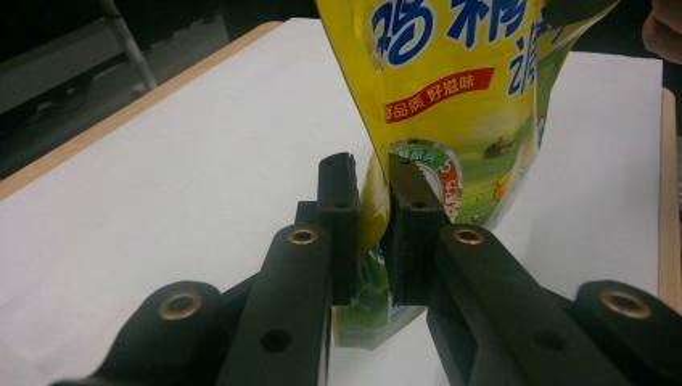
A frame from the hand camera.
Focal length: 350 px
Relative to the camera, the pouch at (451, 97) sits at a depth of 10.3 cm.
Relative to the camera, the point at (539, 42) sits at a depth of 12.5 cm.
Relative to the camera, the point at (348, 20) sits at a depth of 7.4 cm.
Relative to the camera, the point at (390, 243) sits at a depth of 9.2 cm.
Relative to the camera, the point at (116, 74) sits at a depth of 192.7 cm.
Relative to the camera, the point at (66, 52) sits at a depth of 144.1 cm.
